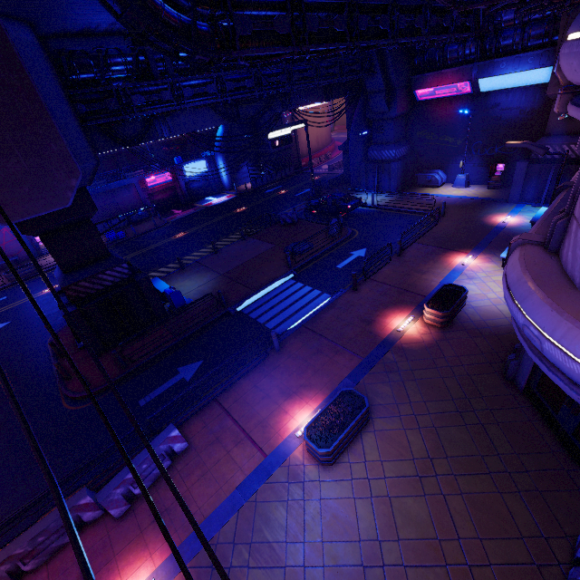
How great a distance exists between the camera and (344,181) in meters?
33.6

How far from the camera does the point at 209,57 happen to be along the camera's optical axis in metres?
7.09

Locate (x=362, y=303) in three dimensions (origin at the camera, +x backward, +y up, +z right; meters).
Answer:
(-14.35, -0.65, 3.57)

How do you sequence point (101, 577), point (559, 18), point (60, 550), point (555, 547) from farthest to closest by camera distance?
point (559, 18)
point (60, 550)
point (101, 577)
point (555, 547)

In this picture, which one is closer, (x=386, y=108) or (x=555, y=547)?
(x=555, y=547)

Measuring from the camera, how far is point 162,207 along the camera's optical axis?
3834cm

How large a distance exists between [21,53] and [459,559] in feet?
62.4

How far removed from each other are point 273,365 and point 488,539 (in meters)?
7.87

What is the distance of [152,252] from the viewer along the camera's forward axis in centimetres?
2606

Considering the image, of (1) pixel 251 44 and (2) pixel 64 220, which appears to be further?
(2) pixel 64 220

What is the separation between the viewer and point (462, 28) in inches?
565

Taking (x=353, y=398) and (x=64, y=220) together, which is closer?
(x=353, y=398)

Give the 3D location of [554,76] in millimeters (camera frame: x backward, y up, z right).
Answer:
(-17031, 12534, 15514)

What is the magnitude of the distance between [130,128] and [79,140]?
218 inches

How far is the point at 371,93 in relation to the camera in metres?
24.4

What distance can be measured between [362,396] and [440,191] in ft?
75.9

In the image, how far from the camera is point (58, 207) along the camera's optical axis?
29.0 feet

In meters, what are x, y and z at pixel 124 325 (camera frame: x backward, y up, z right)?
(-15.02, -1.85, -8.57)

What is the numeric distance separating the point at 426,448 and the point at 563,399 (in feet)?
12.2

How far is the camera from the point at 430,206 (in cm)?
2317

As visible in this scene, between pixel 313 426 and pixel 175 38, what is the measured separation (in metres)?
10.3

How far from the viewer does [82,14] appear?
10.3 metres

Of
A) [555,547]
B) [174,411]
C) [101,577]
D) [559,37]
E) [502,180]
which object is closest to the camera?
[555,547]
